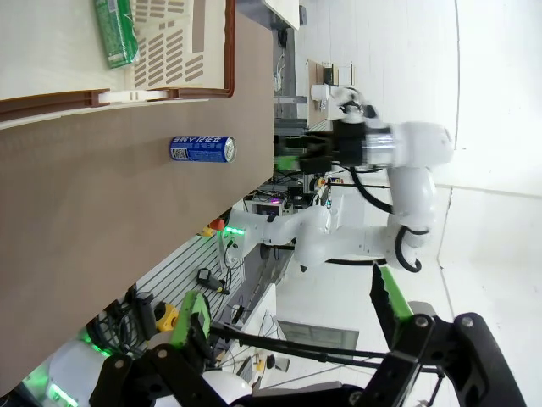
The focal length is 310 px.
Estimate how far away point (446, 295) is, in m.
3.707
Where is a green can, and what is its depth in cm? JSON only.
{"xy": [114, 29], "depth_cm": 35.2}
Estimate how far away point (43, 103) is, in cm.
14.6
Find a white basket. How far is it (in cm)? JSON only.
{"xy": [170, 92], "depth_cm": 27.2}
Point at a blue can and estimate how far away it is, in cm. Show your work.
Pixel: (201, 150)
Edges: (169, 149), (235, 149)
Span in the image = 235 − 169 = 66 px
Actual span ≈ 13.6 cm
Distance from the camera = focal length × actual span ÷ span in the image = 310 × 13.6 ÷ 66 = 63.9 cm
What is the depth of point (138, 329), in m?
0.706
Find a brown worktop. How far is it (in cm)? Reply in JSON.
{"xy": [102, 220], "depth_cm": 44.7}
